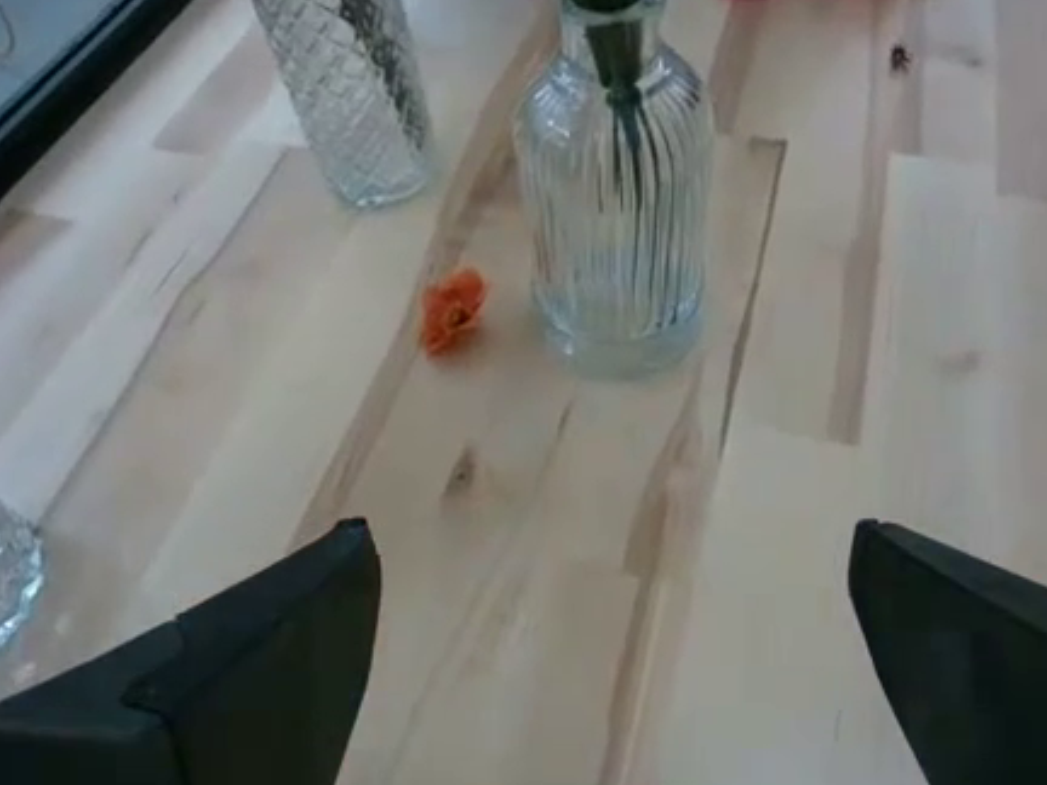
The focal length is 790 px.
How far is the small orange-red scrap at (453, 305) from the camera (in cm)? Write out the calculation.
True size ~ 3.0 cm
Edges: (451, 348), (455, 271)
Size in pixels = sqrt((455 - 451)**2 + (348 - 271)**2) = 77 px
Distance = focal length * true size / size in pixels = 790 * 3.0 / 77 = 30.8 cm
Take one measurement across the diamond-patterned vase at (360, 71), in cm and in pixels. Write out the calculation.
True size ~ 5.2 cm
Edges: (293, 98), (413, 50)
Size in pixels = sqrt((413 - 293)**2 + (98 - 50)**2) = 129 px
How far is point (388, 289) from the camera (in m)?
0.321
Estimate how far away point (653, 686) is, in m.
0.227
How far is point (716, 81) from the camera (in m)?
0.380
